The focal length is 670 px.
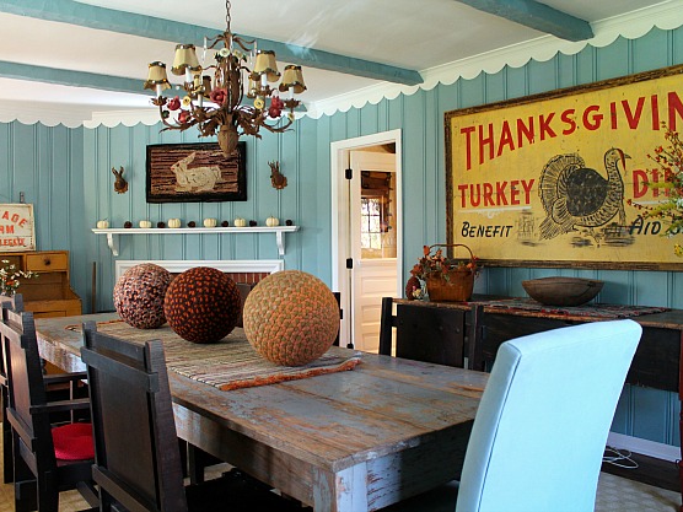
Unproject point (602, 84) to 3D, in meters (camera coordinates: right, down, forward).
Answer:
(1.43, -0.94, 3.66)

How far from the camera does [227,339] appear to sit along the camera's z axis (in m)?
2.53

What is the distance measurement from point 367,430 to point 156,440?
43 centimetres

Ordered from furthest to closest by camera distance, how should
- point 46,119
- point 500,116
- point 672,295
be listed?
point 46,119 → point 500,116 → point 672,295

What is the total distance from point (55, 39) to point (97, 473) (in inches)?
121

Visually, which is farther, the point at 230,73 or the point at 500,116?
the point at 500,116

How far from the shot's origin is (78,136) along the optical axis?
20.0 ft

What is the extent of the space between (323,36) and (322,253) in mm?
2222

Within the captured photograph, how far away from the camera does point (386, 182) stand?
6.00m

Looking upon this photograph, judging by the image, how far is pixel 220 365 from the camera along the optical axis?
6.55 feet

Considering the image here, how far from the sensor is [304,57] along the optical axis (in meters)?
4.08

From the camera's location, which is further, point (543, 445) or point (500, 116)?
point (500, 116)

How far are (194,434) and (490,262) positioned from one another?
2919mm

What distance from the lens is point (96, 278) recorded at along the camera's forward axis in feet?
20.2

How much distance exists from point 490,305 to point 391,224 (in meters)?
2.64

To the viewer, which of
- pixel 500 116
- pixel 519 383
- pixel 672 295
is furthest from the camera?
pixel 500 116

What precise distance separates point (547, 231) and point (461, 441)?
268 cm

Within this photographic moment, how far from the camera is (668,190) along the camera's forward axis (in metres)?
3.39

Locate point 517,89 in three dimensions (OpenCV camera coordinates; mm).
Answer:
(1085, -1028, 4115)

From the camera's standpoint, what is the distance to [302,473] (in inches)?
50.4

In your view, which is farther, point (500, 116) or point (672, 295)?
point (500, 116)

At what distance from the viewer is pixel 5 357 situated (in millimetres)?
2414

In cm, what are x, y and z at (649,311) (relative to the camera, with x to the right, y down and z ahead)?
(147, 26, 321)
